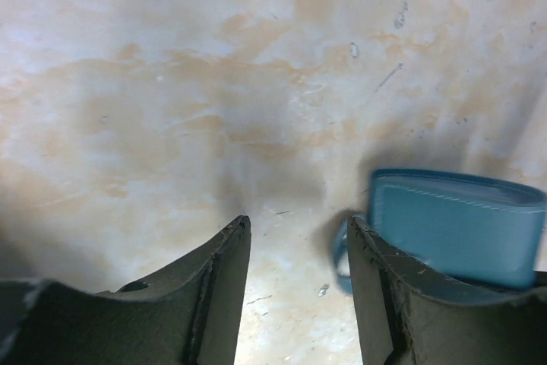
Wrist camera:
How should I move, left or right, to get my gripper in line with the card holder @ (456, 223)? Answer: It's right for the card holder @ (456, 223).
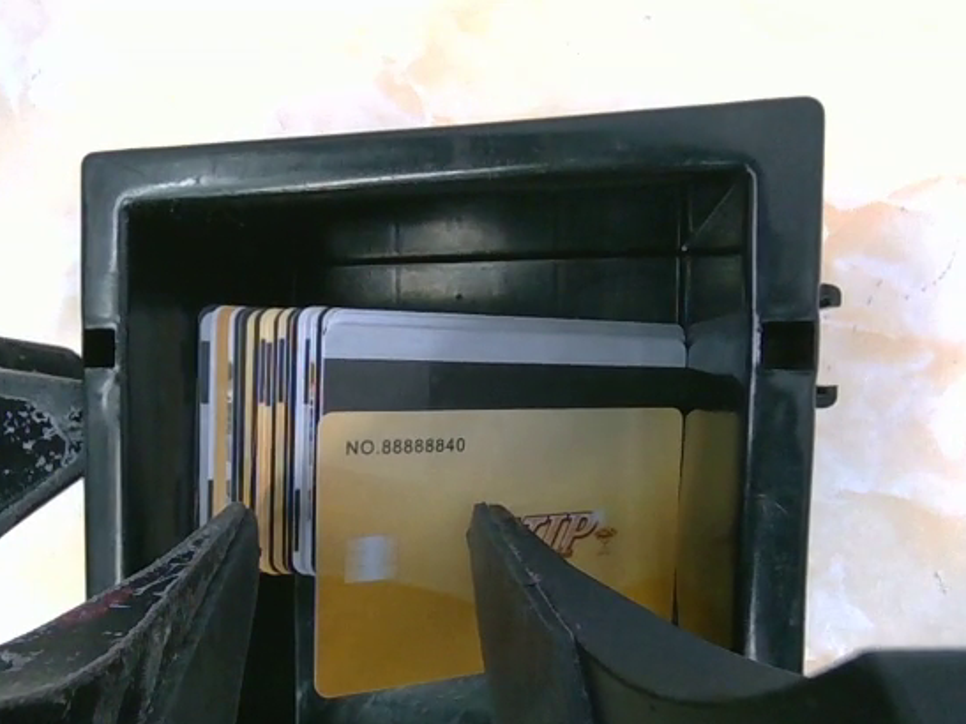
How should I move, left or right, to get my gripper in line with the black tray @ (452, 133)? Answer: It's right for the black tray @ (452, 133).
